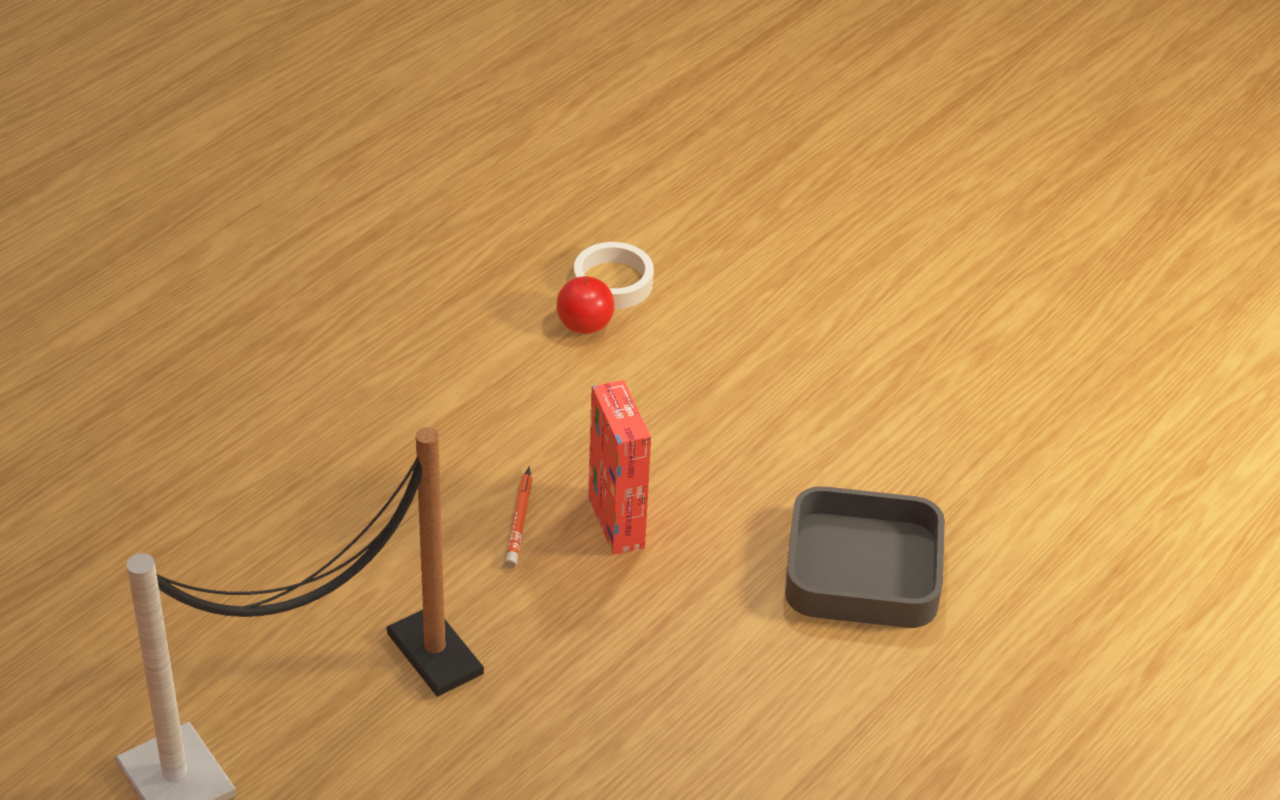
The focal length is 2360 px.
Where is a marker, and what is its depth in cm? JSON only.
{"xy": [519, 519], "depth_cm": 254.2}
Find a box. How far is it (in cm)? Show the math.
Pixel: (619, 466)
Edge pixels: (616, 553), (622, 380)
Size in pixels = √((622 − 616)² + (553 − 380)²) = 173 px
Actual size ≈ 19.0 cm
Distance from the camera = focal length × actual size / size in pixels = 2360 × 19.0 / 173 = 259.2 cm
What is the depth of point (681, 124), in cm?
307.7
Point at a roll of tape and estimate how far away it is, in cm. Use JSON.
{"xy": [624, 257], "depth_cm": 286.5}
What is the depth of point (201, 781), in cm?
227.4
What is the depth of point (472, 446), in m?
2.64
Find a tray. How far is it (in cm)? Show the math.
Pixel: (865, 557)
Edge pixels: (789, 548), (942, 565)
Size in pixels = √((942 − 789)² + (565 − 548)²) = 154 px
Actual size ≈ 16.4 cm
Distance from the camera = focal length × actual size / size in pixels = 2360 × 16.4 / 154 = 251.3 cm
